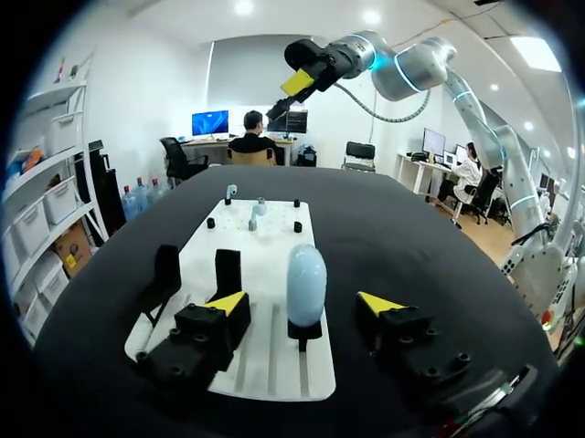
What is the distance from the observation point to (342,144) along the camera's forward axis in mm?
2548

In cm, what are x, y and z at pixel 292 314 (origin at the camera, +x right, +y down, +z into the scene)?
(-0.6, 5.3, 10.3)

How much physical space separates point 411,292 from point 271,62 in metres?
3.092

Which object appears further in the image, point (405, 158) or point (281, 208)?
point (405, 158)

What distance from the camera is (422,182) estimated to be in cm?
261.5

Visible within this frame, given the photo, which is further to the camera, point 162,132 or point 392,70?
point 162,132

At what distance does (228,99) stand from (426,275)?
3.094 metres

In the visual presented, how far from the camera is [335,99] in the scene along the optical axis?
7.434 ft

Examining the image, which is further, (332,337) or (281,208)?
(281,208)

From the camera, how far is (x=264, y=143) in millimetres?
1548

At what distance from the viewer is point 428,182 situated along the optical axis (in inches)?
102.85

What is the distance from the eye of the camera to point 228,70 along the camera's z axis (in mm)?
2066

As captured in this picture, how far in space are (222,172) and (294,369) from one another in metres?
0.569

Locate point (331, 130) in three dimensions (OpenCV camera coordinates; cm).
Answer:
(41.7, -130.4, 246.3)

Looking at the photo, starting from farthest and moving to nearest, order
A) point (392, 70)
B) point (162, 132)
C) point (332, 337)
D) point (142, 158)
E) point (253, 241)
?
point (162, 132)
point (142, 158)
point (392, 70)
point (253, 241)
point (332, 337)

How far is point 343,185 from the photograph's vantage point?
48.8cm

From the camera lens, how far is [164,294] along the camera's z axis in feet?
0.385

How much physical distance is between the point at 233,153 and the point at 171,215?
1461mm

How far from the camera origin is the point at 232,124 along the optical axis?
246.5cm

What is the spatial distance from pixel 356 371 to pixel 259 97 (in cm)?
298.0

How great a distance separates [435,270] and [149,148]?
266.6 centimetres

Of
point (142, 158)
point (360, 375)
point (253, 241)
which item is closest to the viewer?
point (360, 375)

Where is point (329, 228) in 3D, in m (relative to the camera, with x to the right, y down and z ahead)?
(0.041, 0.009, 0.280)
